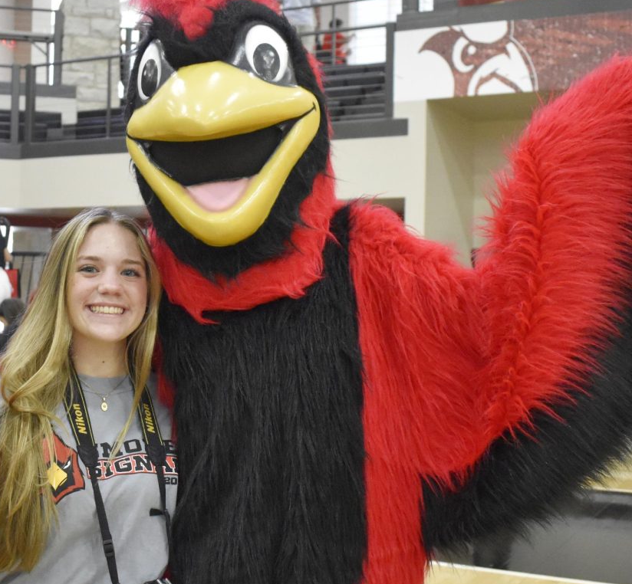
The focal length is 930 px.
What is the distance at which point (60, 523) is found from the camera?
1.36 m

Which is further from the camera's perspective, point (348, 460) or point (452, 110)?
point (452, 110)

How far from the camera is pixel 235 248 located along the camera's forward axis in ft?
4.78

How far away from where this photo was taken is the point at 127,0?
1689 millimetres

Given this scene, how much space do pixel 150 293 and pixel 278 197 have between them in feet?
0.84

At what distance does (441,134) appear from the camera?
791 cm

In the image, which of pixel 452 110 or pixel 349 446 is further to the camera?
pixel 452 110

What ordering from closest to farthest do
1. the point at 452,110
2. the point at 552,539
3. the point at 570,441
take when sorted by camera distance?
the point at 570,441 < the point at 552,539 < the point at 452,110

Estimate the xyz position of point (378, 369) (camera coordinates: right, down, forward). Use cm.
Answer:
(10, 12, 147)

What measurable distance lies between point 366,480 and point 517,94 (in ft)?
20.7

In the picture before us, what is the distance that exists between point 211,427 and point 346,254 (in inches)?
14.1

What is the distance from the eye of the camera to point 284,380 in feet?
4.76

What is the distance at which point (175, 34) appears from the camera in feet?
4.93

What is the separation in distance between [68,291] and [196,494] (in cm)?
37

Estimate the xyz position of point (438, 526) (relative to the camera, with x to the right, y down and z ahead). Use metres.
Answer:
(0.20, 0.38, 1.48)

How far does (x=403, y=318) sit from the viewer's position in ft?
4.82

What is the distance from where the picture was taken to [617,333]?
1370mm

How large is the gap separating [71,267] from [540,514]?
2.67 ft

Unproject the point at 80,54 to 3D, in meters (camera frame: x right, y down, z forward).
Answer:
(-2.83, -2.85, 11.23)

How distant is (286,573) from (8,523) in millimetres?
408

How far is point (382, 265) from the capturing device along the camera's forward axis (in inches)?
59.3

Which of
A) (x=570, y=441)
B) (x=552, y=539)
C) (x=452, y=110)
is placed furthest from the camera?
(x=452, y=110)

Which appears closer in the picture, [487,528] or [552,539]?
[487,528]
